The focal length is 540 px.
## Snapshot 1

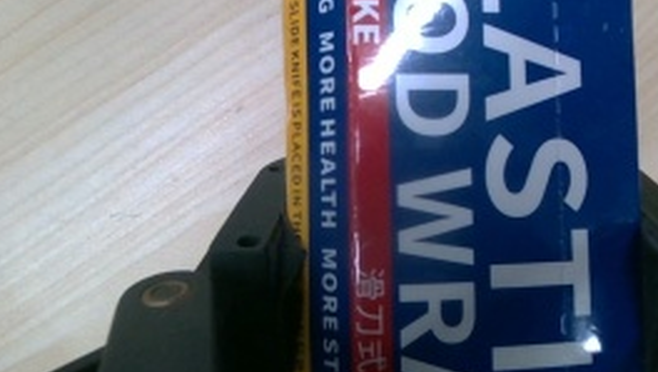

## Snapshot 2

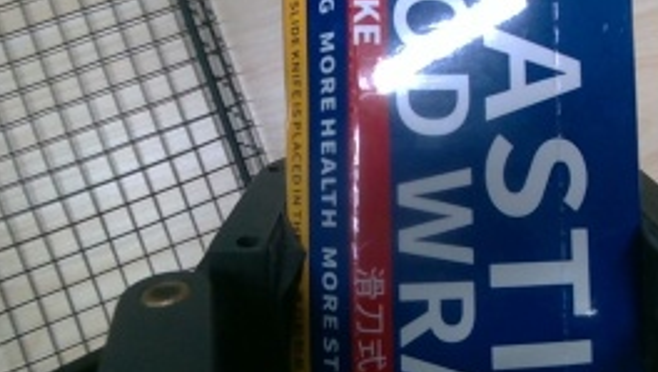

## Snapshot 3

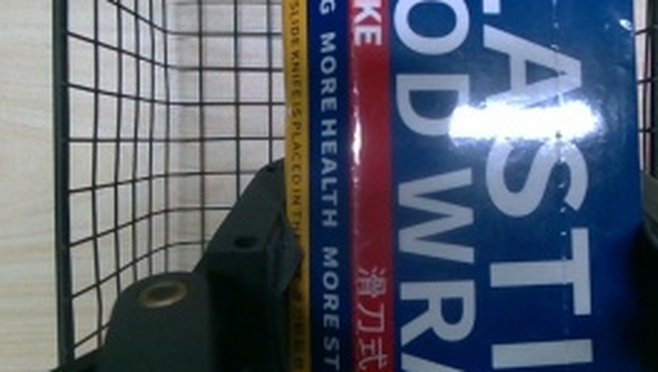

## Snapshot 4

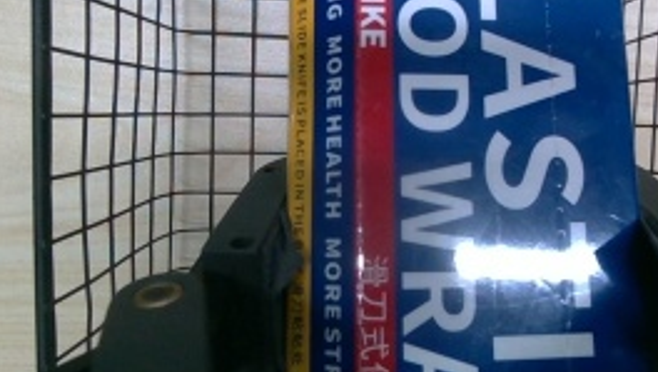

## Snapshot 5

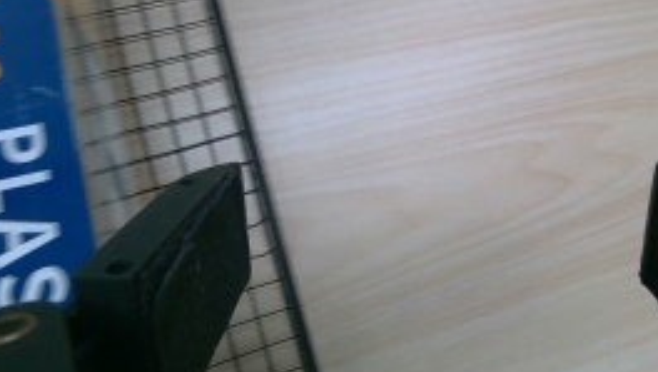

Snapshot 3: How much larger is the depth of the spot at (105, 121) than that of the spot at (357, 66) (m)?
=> 0.149 metres
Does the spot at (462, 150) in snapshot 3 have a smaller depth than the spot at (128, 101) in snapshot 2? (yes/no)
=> yes
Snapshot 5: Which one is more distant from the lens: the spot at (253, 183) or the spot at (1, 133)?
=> the spot at (253, 183)
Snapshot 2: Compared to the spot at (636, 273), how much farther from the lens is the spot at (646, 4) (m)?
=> 0.185 metres
